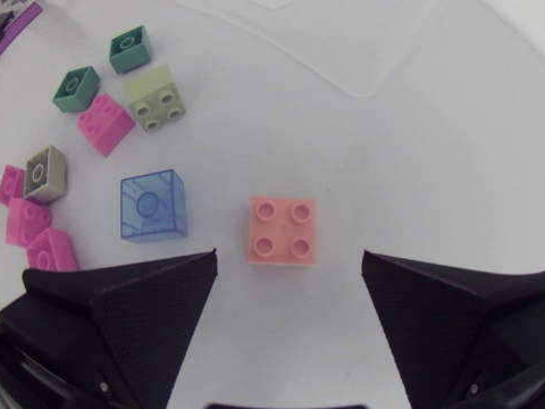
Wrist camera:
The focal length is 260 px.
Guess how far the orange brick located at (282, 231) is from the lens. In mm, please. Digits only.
118
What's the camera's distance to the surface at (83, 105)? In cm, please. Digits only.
15.1
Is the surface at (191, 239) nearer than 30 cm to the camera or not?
Yes.
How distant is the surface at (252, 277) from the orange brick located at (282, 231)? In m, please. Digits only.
0.032
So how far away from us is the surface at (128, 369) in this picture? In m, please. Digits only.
0.045
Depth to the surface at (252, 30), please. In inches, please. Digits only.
7.0
